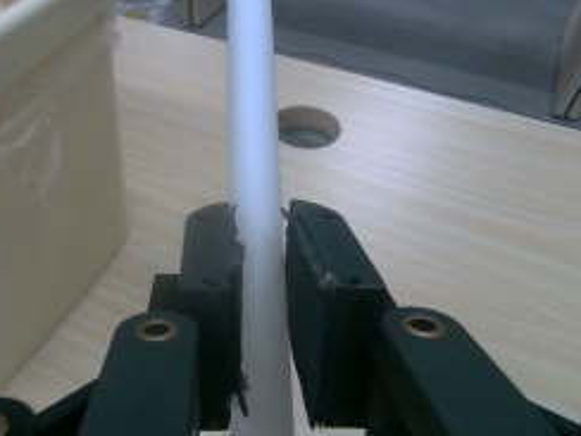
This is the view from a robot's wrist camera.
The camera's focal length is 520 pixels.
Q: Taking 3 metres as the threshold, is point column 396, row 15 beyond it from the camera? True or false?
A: False.
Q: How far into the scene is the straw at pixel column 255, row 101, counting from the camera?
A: 0.120 metres.
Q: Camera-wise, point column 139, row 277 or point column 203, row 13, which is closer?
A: Point column 139, row 277.
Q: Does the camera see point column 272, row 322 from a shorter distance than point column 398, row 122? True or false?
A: True.
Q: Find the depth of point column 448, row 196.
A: 0.333 metres.
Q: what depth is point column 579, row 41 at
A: 1.655 metres.
